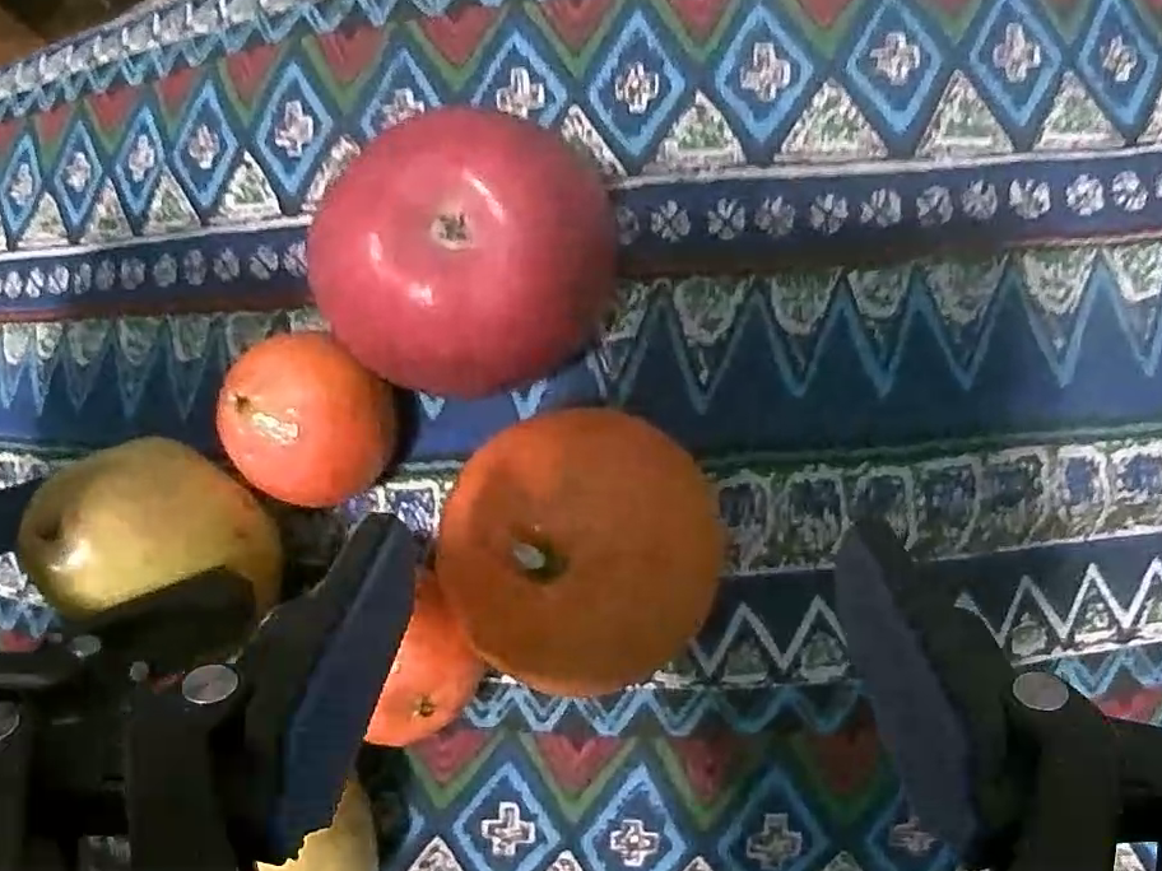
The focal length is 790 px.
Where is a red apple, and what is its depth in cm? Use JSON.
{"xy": [464, 252], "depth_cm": 15.9}
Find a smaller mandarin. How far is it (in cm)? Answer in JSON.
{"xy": [426, 672], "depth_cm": 16.3}
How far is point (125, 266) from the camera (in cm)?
23.9
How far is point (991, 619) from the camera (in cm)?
16.9
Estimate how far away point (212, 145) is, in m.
0.23
